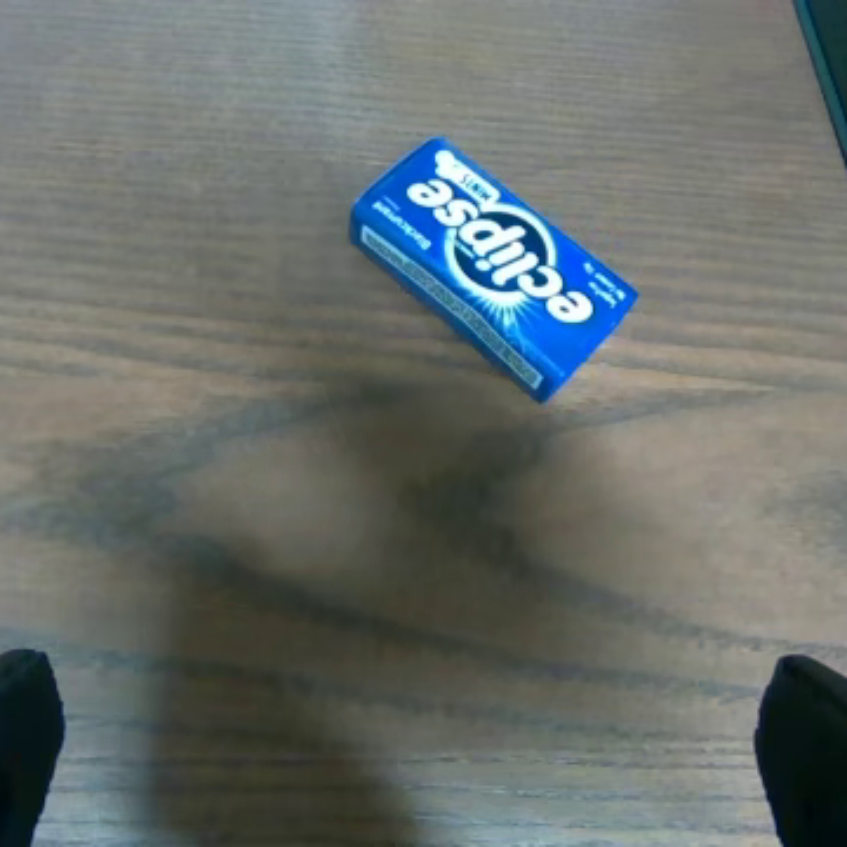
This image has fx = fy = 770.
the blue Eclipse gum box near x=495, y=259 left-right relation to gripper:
right
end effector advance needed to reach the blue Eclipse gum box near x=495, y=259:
14 cm
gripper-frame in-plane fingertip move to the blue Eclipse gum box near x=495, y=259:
3 cm right and 2 cm up
